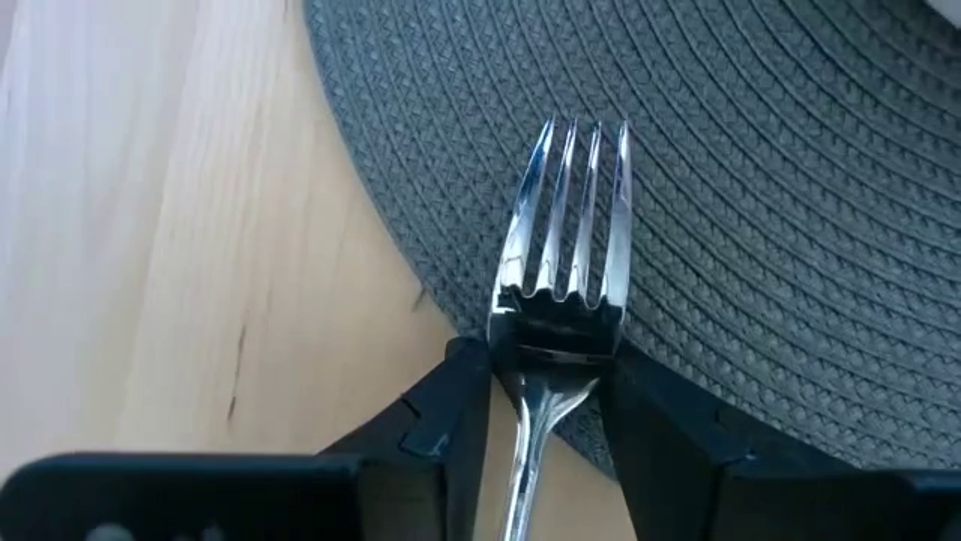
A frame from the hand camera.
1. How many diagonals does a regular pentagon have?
A regular pentagon has five diagonals.
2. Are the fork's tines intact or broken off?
All of the fork's tines are intact.
3. Give the lateral move that would center the gripper on the silver fork at (x=551, y=334). Use a full sentence.
To be in line with the silver fork at (x=551, y=334), the fingertips should slide 0.3 cm to the right.
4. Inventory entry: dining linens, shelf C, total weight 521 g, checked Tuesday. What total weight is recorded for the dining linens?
The recorded total weight is 521 g.
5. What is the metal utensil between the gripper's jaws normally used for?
Picking up food to eat
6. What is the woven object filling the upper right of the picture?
A grey placemat
